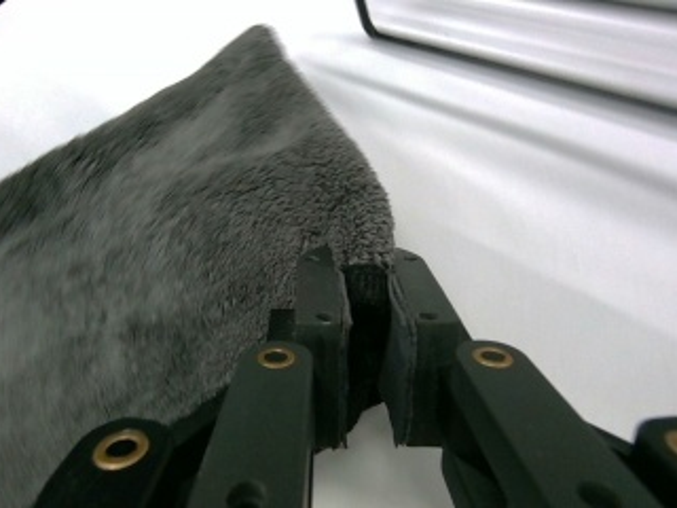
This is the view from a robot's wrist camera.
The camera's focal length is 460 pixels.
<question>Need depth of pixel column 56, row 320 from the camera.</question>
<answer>15.9 cm</answer>
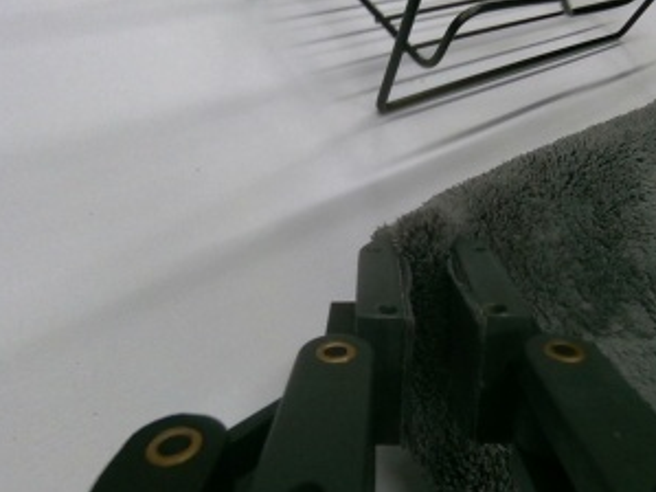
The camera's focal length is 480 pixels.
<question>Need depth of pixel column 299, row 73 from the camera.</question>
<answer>21.4 cm</answer>
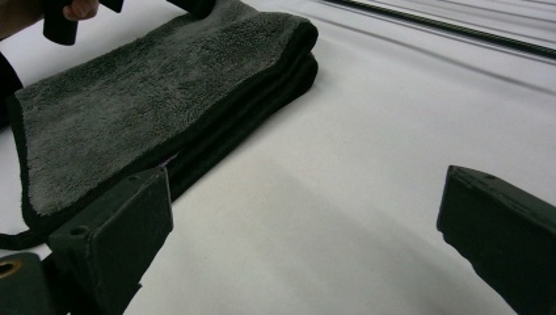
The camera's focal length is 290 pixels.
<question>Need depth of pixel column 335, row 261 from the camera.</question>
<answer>12.4 cm</answer>
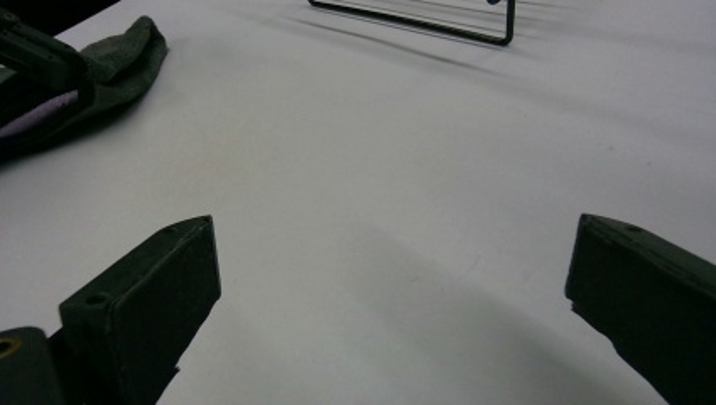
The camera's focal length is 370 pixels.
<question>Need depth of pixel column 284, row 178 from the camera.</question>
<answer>20.3 cm</answer>
